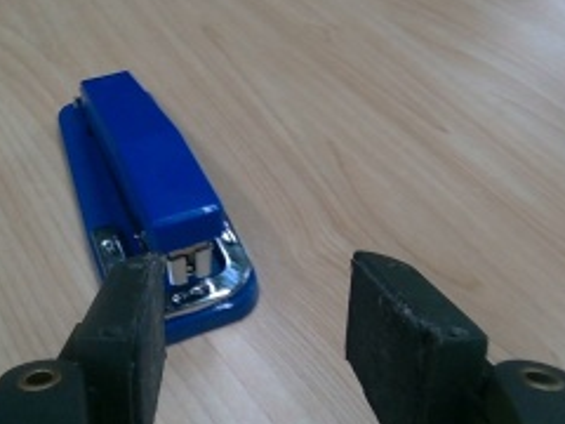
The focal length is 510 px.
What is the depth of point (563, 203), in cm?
23.7
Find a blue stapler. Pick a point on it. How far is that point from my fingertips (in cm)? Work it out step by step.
Where the fingertips would meet: at (258, 298), depth ≈ 11.2 cm
Blue stapler: at (151, 206), depth ≈ 15.6 cm
Ahead = object depth - fingertip depth = 15.6 - 11.2 = 4.4 cm
Right of the fingertips ≈ -2.9 cm
Down from the fingertips ≈ -2.5 cm
Distance = sqrt(ahead^2 + right^2 + down^2) = sqrt(4.4^2 + (-2.9)^2 + (-2.5)^2) = 5.8 cm
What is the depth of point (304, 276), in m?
0.211
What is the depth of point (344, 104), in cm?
27.2
